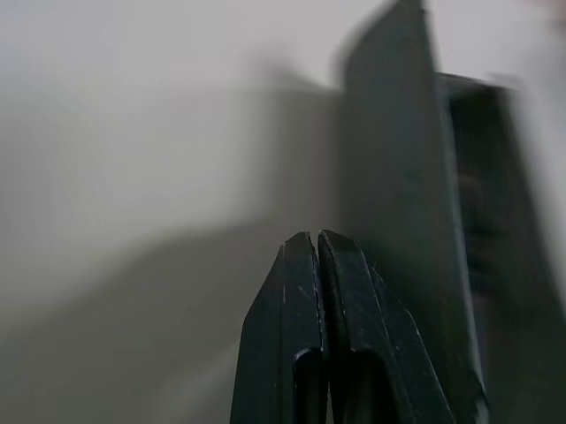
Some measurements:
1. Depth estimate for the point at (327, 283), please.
~2.9 inches
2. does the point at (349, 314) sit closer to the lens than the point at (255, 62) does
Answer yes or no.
yes
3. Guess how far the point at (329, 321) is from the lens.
~2.6 inches
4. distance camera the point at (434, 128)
~3.3 inches
